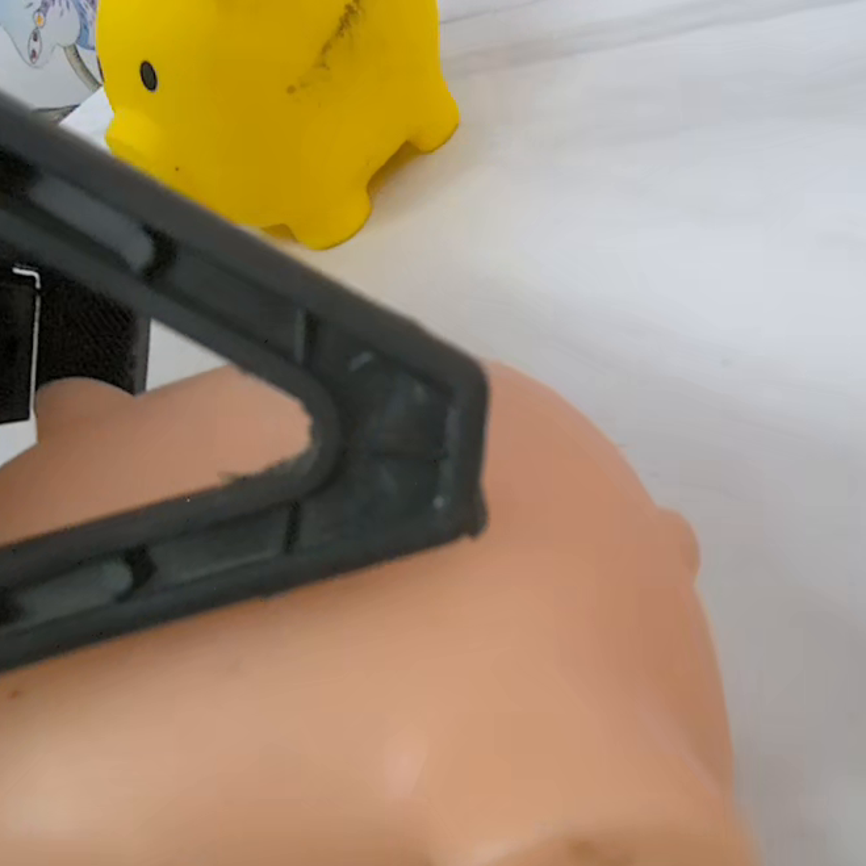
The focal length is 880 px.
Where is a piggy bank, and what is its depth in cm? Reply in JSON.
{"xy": [267, 16], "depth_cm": 24.2}
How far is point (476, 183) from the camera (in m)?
0.28
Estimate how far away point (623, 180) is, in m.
0.25
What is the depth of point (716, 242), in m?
0.22
